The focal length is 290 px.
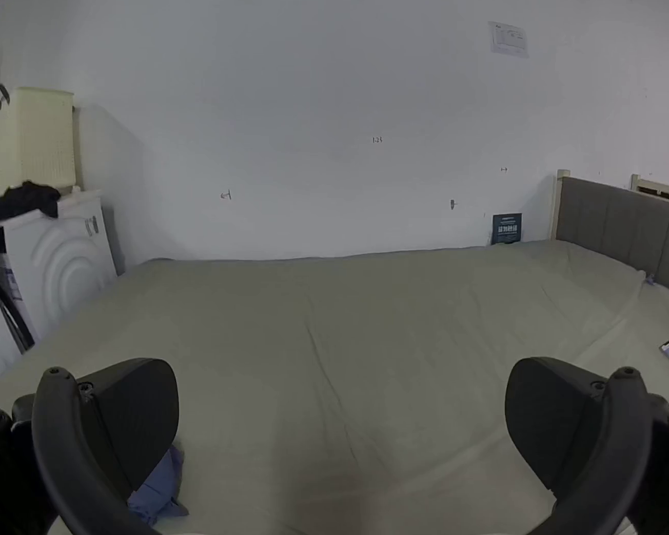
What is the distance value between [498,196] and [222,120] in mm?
1281

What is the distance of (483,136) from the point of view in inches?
42.77

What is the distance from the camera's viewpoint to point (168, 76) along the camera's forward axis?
94.1cm

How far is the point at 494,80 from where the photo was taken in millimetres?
981

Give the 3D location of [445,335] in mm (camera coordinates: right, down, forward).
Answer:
(260, 168, 658)

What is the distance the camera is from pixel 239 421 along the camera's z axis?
0.461 meters

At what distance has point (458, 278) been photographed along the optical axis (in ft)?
3.020

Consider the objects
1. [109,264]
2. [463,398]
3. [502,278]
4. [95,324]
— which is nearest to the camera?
[463,398]

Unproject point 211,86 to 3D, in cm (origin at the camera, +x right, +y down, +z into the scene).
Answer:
(-52.4, -72.7, 97.5)

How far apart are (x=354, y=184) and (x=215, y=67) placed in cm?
78.0

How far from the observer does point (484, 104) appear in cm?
102.8

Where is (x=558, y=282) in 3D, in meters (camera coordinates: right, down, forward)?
(0.738, 0.080, 0.788)

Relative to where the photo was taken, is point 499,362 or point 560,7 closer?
point 499,362

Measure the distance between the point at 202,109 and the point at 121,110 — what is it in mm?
451

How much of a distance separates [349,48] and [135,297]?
1.230 metres

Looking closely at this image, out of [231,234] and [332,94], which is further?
[231,234]

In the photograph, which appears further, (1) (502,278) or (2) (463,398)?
(1) (502,278)

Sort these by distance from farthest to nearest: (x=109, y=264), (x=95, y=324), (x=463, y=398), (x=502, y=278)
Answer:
(x=109, y=264)
(x=502, y=278)
(x=95, y=324)
(x=463, y=398)

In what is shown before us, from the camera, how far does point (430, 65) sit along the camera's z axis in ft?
3.163

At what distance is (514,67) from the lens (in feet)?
3.115

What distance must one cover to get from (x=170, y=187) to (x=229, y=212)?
310 mm

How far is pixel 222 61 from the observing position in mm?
935

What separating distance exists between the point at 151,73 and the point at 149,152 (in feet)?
1.192
